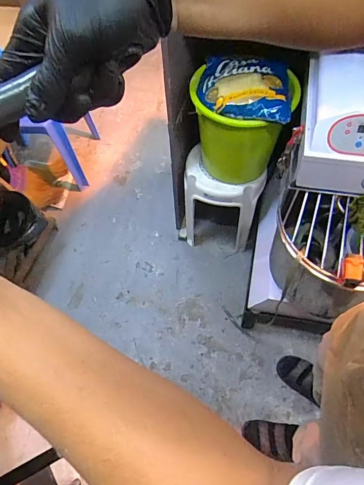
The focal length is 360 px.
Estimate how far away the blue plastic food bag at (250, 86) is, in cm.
109.2
